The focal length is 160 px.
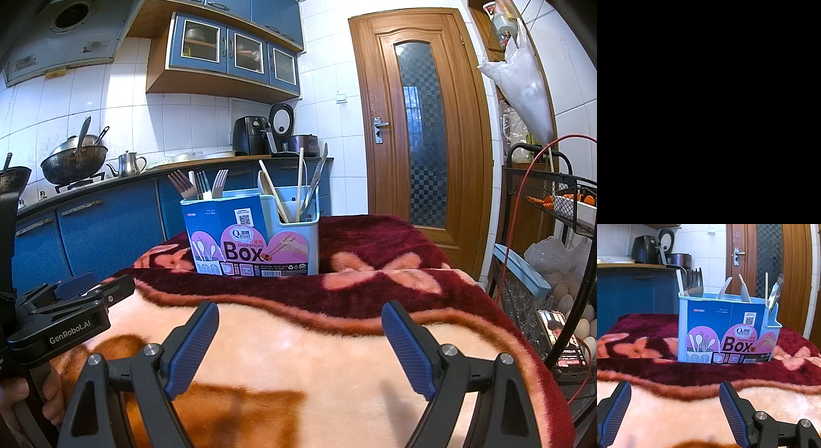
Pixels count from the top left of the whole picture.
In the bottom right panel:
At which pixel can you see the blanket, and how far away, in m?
[680, 420], 0.153 m

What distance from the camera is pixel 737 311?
0.238 meters

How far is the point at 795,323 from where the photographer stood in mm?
1462

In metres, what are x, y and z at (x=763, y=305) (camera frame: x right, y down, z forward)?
(0.085, -0.047, 0.241)

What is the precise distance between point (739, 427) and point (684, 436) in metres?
0.086

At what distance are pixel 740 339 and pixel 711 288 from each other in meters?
1.431

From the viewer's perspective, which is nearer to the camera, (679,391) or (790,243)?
(679,391)

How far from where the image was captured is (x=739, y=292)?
1.521 metres

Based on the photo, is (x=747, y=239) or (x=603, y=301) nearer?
(x=603, y=301)

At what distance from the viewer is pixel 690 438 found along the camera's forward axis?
0.442 ft

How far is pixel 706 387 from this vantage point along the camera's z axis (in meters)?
0.208

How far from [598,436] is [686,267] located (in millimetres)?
1552

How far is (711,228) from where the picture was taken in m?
1.392

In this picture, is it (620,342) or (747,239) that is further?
(747,239)

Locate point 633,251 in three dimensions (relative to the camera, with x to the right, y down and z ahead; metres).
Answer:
(-0.576, -0.697, 1.073)

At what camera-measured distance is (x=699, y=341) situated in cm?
25.6

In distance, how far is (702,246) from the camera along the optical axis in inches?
58.36

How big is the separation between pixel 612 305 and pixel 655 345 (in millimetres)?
478
